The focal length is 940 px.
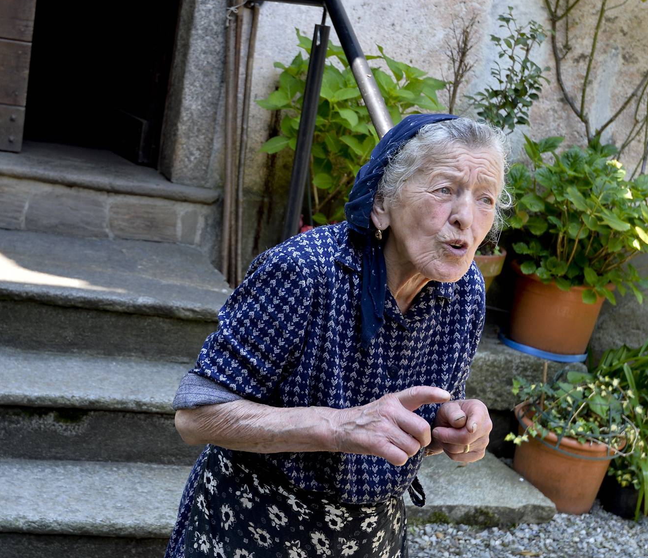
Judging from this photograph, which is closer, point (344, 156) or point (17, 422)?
point (17, 422)

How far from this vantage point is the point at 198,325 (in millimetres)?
3003

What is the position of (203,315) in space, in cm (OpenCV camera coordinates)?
(-38, 11, 296)

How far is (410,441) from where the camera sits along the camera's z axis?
47.2 inches

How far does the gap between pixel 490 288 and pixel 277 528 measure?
8.96 feet

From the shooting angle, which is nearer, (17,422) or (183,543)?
(183,543)

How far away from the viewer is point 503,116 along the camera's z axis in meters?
3.79

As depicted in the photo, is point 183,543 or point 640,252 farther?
point 640,252

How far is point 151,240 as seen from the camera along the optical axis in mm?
3721

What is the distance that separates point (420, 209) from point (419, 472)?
2.11m

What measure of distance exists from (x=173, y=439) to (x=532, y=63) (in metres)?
2.19

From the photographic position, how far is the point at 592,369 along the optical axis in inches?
166

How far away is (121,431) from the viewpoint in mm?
2675

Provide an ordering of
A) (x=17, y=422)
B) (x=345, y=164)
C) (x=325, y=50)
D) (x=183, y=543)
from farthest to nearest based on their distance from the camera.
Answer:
(x=345, y=164)
(x=325, y=50)
(x=17, y=422)
(x=183, y=543)

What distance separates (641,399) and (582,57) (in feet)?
4.80

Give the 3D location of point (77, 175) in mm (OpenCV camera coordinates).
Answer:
(-947, -398, 3586)

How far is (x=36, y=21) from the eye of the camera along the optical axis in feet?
22.1

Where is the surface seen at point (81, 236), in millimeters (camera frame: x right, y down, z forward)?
(-937, -164, 3613)

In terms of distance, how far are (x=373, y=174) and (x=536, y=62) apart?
2.79 meters

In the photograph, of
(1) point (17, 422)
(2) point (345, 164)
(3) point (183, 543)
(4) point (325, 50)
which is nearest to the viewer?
(3) point (183, 543)

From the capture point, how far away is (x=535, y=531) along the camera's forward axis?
3.27m

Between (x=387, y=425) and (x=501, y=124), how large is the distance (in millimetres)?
2787

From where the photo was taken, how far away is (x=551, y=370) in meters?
3.78
